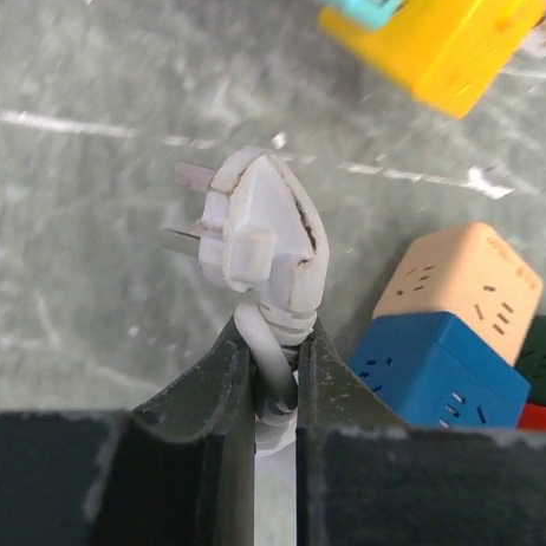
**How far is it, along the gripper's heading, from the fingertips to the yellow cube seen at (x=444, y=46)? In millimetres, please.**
101 mm

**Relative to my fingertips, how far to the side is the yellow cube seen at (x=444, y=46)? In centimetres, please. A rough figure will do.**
6 cm right

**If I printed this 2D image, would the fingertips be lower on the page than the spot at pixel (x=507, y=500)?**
no

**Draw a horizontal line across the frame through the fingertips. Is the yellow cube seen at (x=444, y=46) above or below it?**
above

